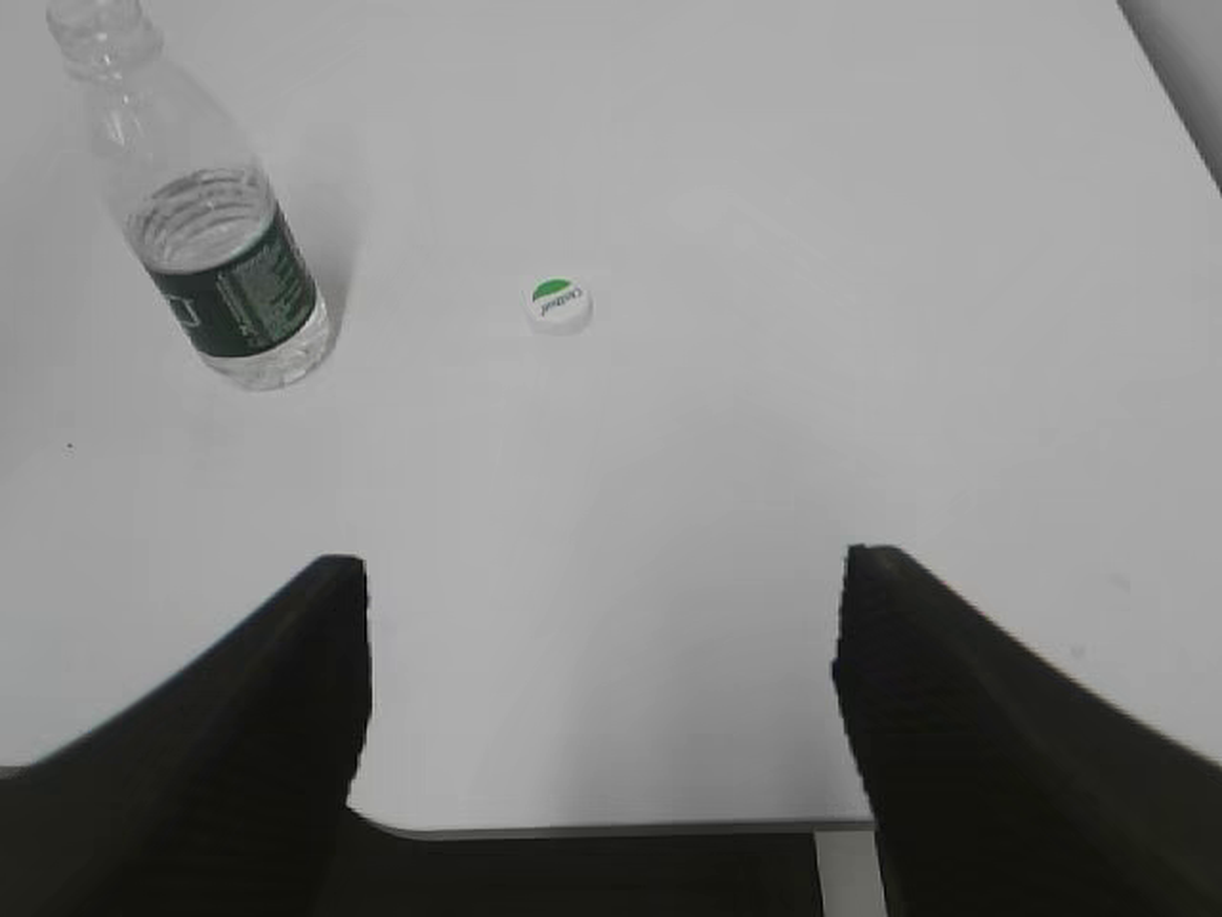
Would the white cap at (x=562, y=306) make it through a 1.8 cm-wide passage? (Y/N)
N
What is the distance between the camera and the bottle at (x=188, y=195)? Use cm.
33.8 cm
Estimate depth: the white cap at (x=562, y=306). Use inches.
16.9 in
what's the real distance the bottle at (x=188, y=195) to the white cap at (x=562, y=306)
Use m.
0.161 m
